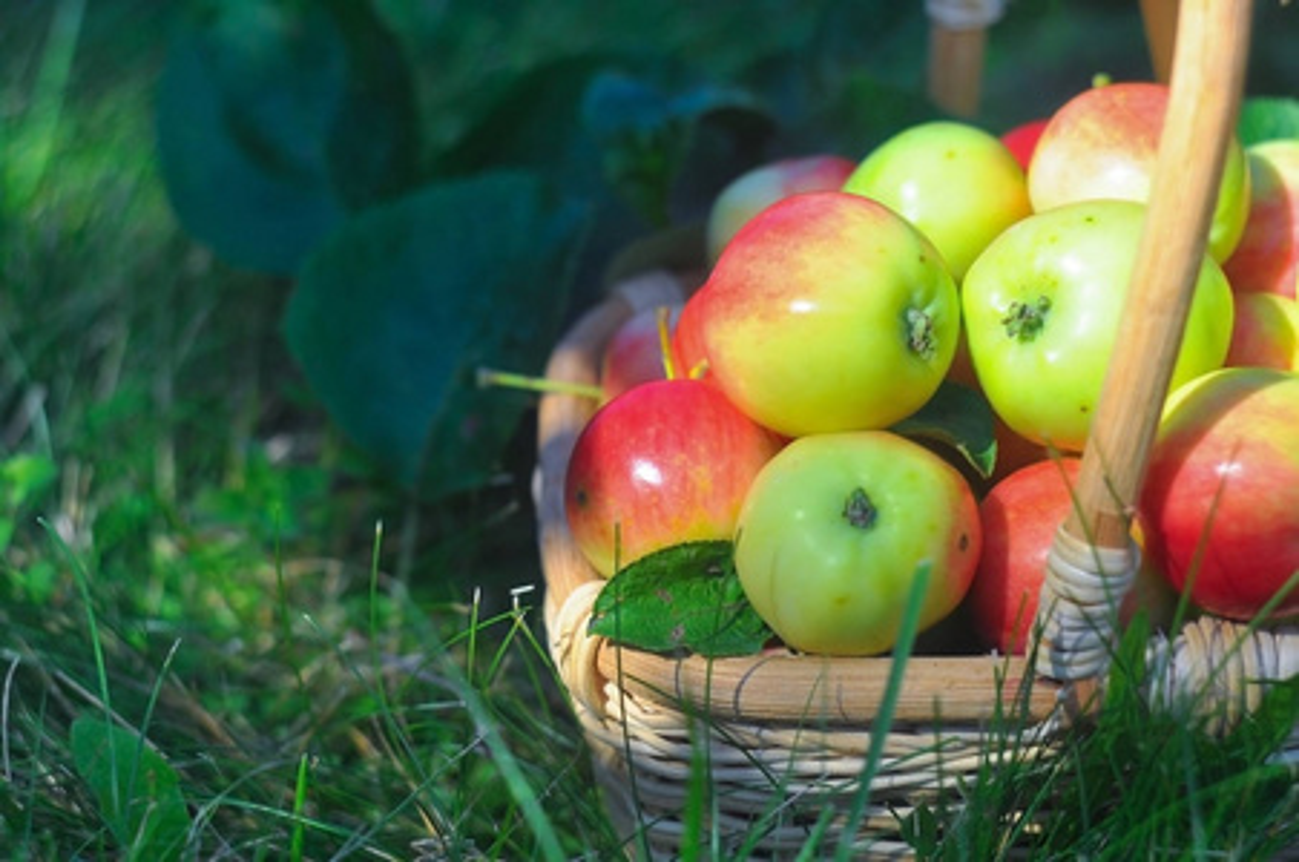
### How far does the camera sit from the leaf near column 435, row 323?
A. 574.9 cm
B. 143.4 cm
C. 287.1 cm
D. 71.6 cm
D. 71.6 cm

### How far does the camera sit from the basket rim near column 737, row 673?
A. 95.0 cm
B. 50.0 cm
B. 50.0 cm

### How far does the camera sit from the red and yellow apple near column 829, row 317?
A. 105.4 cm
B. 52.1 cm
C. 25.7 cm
B. 52.1 cm

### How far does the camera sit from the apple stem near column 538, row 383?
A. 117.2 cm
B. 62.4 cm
B. 62.4 cm

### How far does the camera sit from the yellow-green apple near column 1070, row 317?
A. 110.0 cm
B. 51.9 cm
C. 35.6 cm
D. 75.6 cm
B. 51.9 cm

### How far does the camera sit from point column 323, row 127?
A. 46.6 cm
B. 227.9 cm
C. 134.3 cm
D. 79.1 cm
D. 79.1 cm

